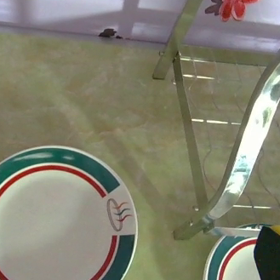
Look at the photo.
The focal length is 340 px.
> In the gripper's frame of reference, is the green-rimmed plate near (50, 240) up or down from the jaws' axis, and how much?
248mm down.
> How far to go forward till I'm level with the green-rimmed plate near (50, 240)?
Approx. 203mm.
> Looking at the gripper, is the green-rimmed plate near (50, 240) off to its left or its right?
Left.
